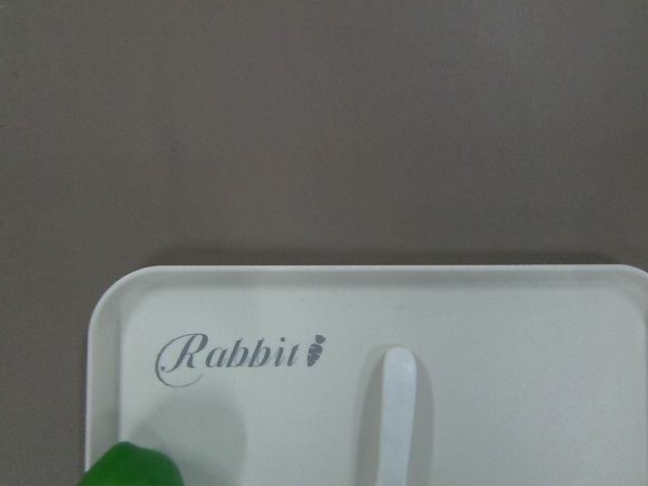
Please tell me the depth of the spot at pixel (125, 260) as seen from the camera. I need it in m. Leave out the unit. 0.248
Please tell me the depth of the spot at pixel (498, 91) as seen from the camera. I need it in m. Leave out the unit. 0.267
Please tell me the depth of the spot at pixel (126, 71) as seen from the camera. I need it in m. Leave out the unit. 0.252
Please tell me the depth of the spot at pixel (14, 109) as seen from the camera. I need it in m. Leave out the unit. 0.247
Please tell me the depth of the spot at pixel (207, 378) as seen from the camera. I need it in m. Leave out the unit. 0.246
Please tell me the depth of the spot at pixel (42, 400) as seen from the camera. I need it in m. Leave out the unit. 0.242
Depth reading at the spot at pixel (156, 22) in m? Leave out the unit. 0.255
